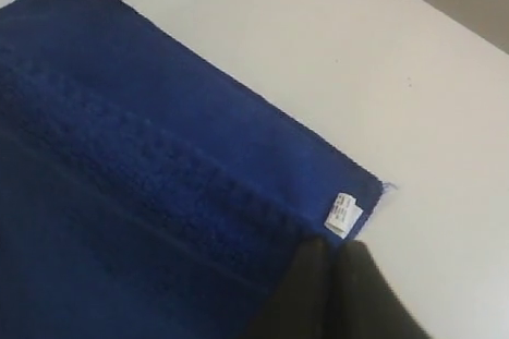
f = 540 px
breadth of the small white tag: 0.019 m
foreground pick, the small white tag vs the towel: the towel
